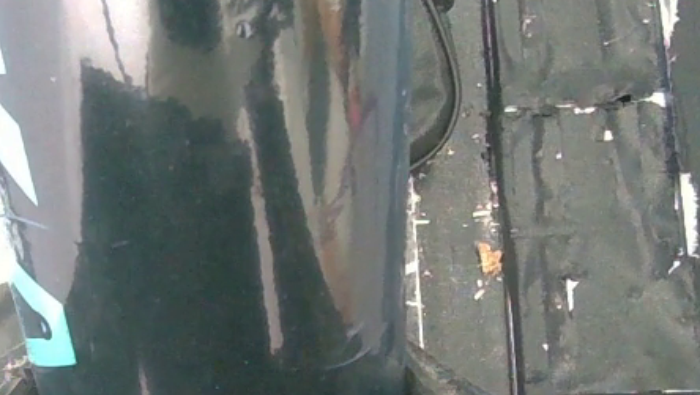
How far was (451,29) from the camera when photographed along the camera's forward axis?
0.995ft

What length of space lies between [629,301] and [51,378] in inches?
9.23

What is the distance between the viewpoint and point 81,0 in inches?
2.60

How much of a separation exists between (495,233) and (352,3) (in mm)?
218

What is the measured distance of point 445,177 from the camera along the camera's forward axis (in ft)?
0.955

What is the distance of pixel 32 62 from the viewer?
69mm

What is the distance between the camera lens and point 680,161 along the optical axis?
0.921 feet

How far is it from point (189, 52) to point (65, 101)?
0.57 inches

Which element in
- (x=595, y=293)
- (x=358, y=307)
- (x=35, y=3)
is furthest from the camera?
(x=595, y=293)

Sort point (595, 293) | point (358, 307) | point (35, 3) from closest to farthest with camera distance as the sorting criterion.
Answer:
point (35, 3) < point (358, 307) < point (595, 293)

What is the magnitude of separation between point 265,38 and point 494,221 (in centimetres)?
22.4

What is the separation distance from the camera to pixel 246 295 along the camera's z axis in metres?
0.081

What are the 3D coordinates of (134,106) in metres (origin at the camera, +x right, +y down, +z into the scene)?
(-0.022, -0.010, 0.070)

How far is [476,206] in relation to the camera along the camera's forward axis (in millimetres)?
287

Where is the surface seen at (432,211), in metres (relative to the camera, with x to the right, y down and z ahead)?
(0.032, 0.006, 0.286)

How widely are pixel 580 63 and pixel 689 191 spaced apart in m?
0.064

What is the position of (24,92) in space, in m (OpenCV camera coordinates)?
(-0.035, -0.012, 0.070)

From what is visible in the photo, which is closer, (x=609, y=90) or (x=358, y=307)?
(x=358, y=307)

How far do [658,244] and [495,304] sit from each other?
0.063 metres

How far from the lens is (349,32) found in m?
0.077

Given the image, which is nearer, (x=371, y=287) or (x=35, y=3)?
(x=35, y=3)

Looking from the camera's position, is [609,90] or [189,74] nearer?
[189,74]

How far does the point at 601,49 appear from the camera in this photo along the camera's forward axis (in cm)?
29.6
